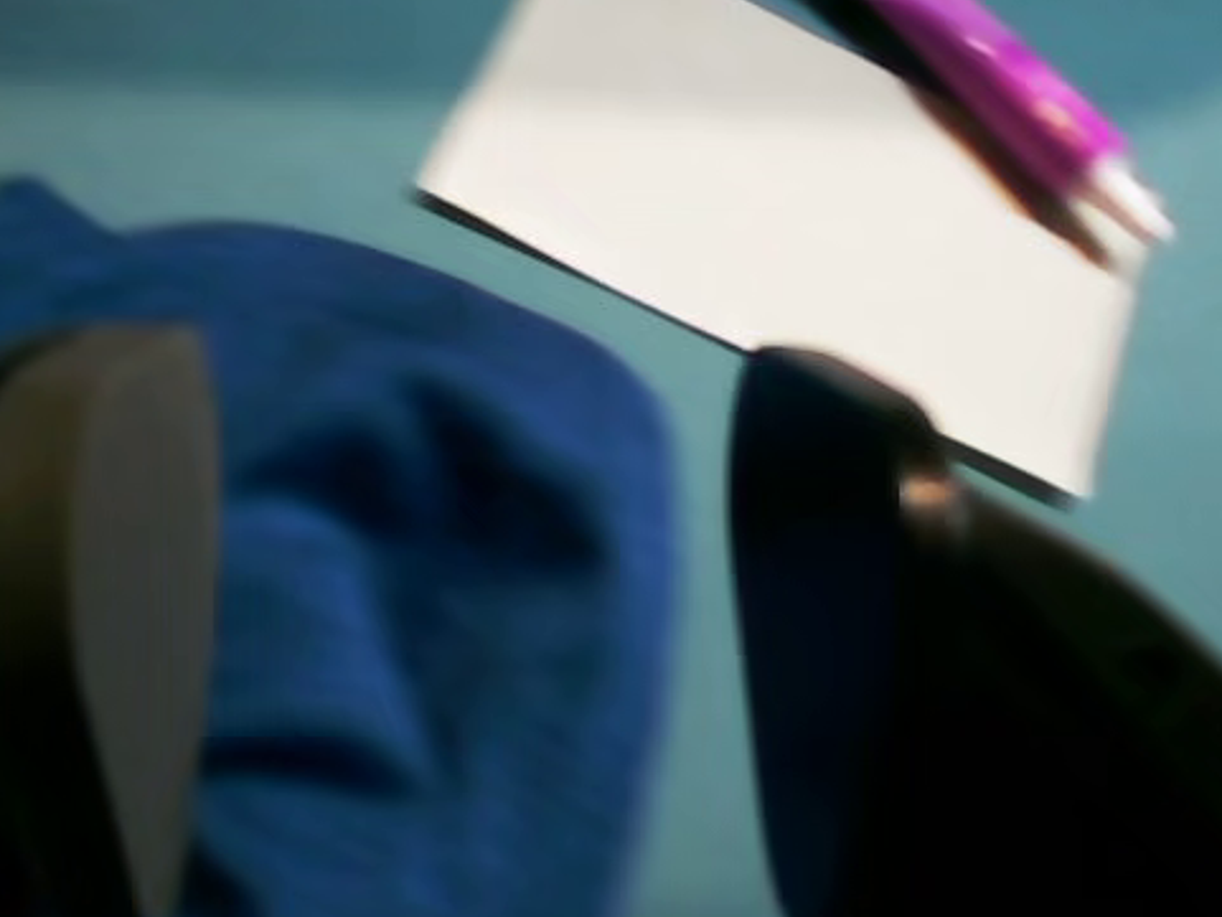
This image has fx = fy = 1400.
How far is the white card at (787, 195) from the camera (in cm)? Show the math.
Actual size ≈ 13.3 cm
Endpoints: (492, 56), (1121, 353)
Apparent size = √((1121 − 492)² + (353 − 56)²) = 696 px
Distance = focal length × actual size ÷ apparent size = 1400 × 13.3 ÷ 696 = 26.8 cm
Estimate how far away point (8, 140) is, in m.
0.24
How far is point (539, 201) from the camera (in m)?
0.26
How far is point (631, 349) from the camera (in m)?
0.25
